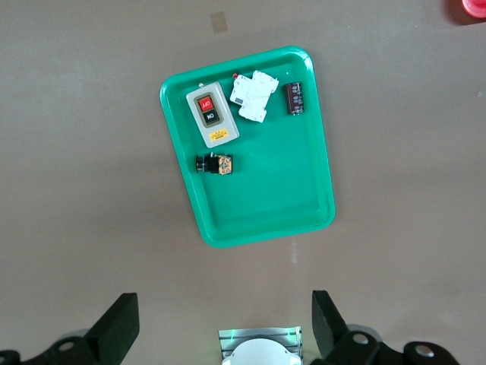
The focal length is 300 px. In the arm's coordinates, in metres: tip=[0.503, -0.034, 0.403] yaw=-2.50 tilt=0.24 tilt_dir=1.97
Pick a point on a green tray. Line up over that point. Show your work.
Green tray: pixel (276, 195)
Going straight down, the gripper lands at: (251, 149)
Error right in the picture ≈ 0.045 m
Error up in the picture ≈ -0.090 m
Picture right, in the arm's axes = (cos(yaw), sin(yaw)) = (cos(-2.50), sin(-2.50)) = (-0.801, -0.598)
Picture up, in the arm's axes = (-sin(yaw), cos(yaw)) = (0.598, -0.801)
Move = error right × picture right + error up × picture up = 0.045 × (-0.801, -0.598) + (-0.090) × (0.598, -0.801) = (-0.090, 0.045) m
Target = tip + move = (0.503, -0.034) + (-0.090, 0.045) = (0.413, 0.011) m
Distance to move = √((-0.090)² + 0.045²) = 0.101 m
Lined up before the move (within 0.02 m)? 0.101 ≥ 0.02, so no
